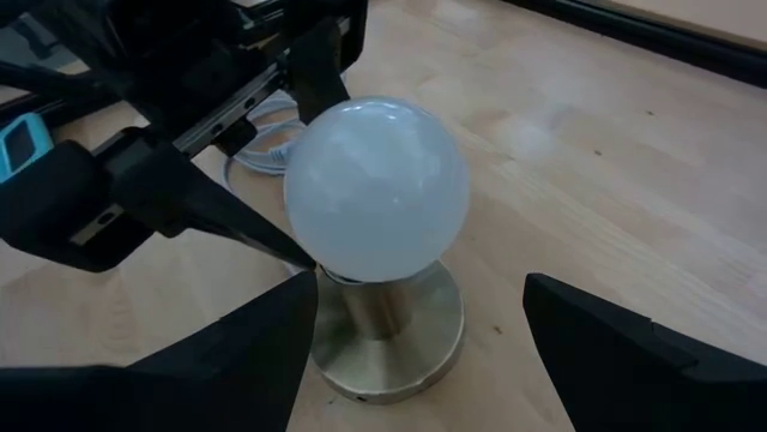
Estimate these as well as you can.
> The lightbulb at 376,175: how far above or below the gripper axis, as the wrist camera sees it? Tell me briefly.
Should be 2.9 cm up.
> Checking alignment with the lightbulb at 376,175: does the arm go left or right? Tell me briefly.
Confirmed: left.
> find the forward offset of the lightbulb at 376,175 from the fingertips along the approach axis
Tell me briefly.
0.9 cm from the fingertips.
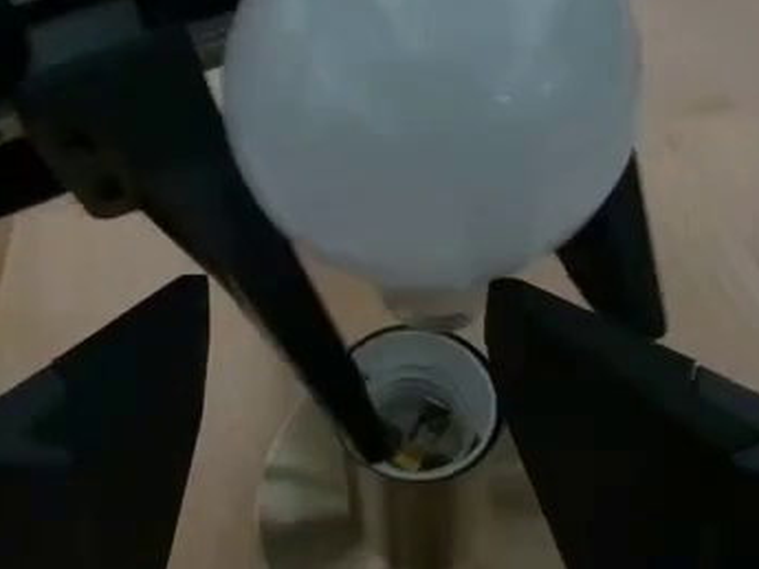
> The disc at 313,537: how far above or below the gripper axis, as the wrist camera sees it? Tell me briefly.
Should be 12.5 cm down.
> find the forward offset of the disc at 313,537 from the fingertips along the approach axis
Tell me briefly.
7.2 cm from the fingertips.
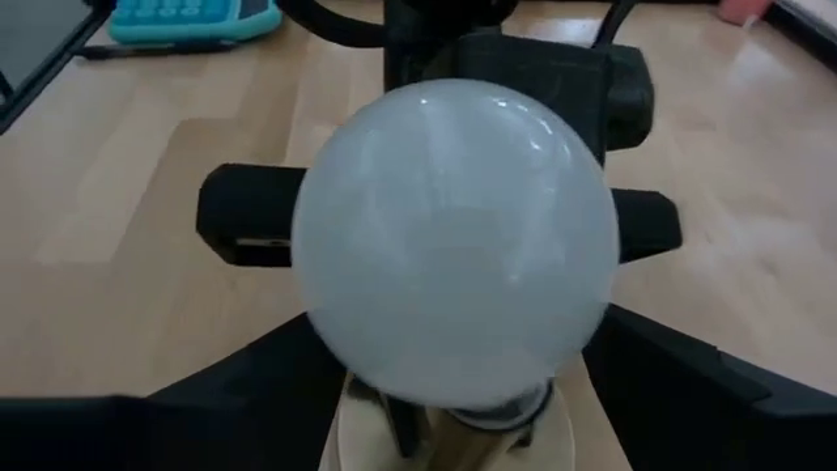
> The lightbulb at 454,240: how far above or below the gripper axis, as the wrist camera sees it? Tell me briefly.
Should be 3.1 cm up.
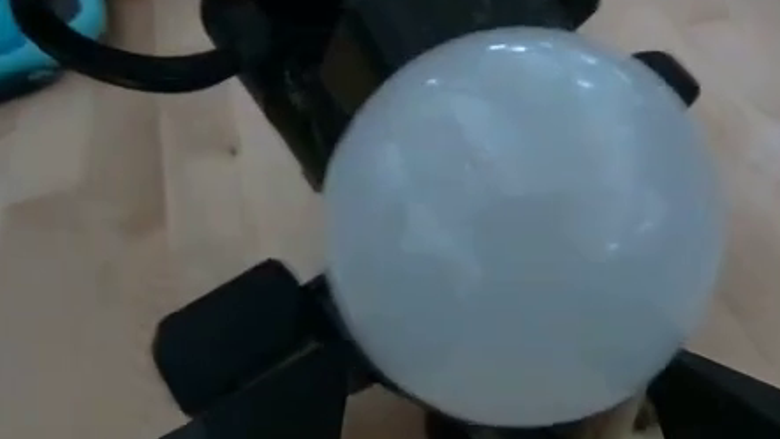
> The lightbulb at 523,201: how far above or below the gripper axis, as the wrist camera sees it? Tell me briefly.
Should be 3.6 cm up.
